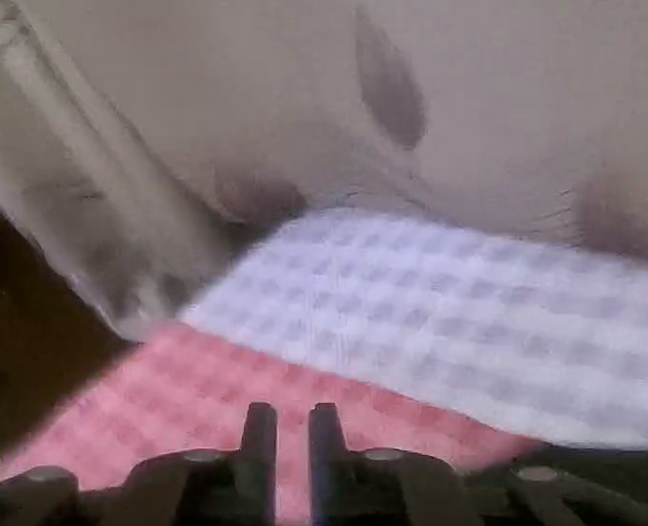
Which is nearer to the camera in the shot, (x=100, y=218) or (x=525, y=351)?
(x=525, y=351)

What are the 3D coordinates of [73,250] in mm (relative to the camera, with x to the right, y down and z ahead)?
(-314, -15, 863)

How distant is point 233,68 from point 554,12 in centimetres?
23.6

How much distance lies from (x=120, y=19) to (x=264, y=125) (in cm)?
12.3

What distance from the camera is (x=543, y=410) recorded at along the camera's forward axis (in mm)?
296

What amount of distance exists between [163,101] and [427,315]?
0.24 meters

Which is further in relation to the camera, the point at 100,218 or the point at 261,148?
the point at 100,218

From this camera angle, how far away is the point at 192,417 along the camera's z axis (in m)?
0.41

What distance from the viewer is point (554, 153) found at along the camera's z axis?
0.34 metres

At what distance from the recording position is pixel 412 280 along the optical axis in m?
0.41

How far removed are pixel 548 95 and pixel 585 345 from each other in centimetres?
11.7

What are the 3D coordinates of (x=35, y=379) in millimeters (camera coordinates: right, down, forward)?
(-408, 167, 951)

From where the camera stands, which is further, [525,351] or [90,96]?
[90,96]

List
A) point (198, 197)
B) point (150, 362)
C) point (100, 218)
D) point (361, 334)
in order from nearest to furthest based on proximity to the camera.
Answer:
1. point (361, 334)
2. point (150, 362)
3. point (198, 197)
4. point (100, 218)

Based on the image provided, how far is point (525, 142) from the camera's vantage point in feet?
1.16

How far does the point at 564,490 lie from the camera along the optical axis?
86 millimetres

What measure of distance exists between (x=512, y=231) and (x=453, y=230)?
43mm

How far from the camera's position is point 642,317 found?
0.30 meters

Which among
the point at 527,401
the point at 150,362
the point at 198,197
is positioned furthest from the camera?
the point at 198,197

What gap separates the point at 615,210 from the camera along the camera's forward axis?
0.34 meters

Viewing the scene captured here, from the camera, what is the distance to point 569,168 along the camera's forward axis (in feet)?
1.12

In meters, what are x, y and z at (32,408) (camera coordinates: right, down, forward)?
(-0.418, 0.211, 0.960)

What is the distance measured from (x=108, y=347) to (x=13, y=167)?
1.001ft
